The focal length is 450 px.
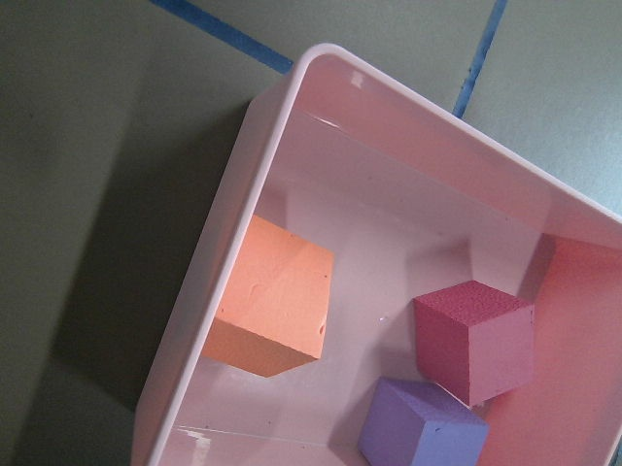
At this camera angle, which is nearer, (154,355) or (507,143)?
(154,355)

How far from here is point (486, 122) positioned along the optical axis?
1.159 ft

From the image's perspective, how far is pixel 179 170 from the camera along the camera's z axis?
0.873ft

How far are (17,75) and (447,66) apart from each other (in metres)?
0.271

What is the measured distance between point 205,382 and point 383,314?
138 millimetres

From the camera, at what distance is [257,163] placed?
0.609 feet

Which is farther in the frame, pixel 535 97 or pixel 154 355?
pixel 535 97

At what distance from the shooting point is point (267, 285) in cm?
24.5

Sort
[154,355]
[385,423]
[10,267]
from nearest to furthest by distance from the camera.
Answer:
[10,267] < [154,355] < [385,423]

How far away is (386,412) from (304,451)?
0.066 meters

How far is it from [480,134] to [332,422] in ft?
0.780

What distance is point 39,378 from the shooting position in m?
0.258

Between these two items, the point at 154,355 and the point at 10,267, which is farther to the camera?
the point at 154,355

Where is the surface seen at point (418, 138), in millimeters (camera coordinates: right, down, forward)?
(60, -55, 256)

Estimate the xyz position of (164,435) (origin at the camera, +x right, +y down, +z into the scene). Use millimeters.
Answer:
(-62, 85, 192)

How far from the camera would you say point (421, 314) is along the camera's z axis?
347 mm

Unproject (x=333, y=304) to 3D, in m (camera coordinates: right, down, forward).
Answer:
(0.016, 0.049, 0.323)

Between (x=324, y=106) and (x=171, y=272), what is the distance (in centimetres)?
13.5

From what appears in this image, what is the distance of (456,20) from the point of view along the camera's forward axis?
324 millimetres

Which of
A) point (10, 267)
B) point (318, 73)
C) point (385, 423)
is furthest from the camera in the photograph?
point (385, 423)

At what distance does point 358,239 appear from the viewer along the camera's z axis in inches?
12.61

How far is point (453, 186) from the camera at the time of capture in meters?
0.343

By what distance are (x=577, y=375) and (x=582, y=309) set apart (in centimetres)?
5.4
